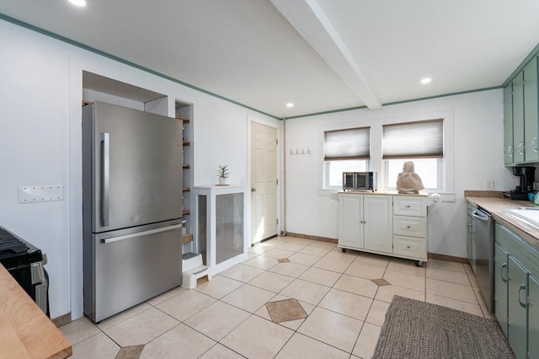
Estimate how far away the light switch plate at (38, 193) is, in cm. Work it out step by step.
Edges: (18, 194), (63, 193)
Actual span ≈ 35.7 cm
Span in the image = √((63 - 18)² + (194 - 193)²) = 45 px
Focal length ≈ 250 px
Depth = focal length × actual span / span in the image = 250 × 35.7 / 45 = 198.3 cm
